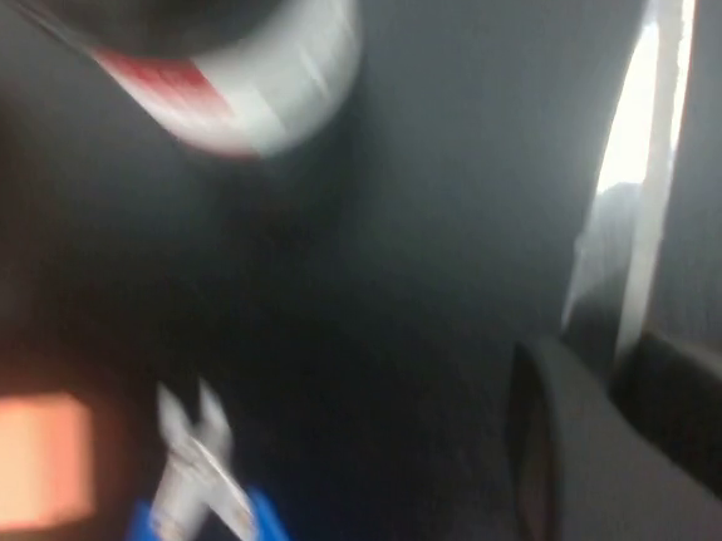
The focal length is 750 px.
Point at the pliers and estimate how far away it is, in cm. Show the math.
Location: (199, 487)
Opposite edges: (208, 385), (208, 515)
Size in pixels = 515 - 385 = 130 px
True size ≈ 5.2 cm
Distance from the camera = focal length × true size / size in pixels = 750 × 5.2 / 130 = 30.0 cm
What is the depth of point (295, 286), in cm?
34.2
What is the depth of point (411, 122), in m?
0.372
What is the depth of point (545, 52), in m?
0.382
